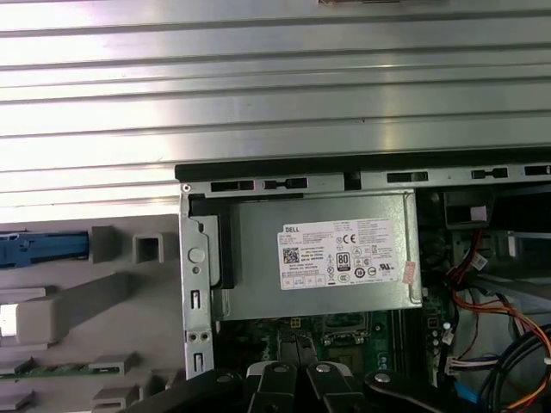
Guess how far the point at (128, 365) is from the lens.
Roughly 35.1 cm.

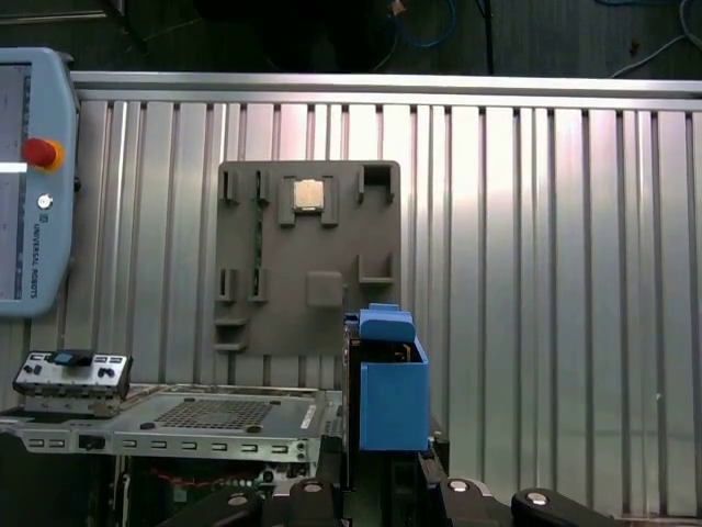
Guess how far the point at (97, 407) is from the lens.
Roughly 35.8 cm.

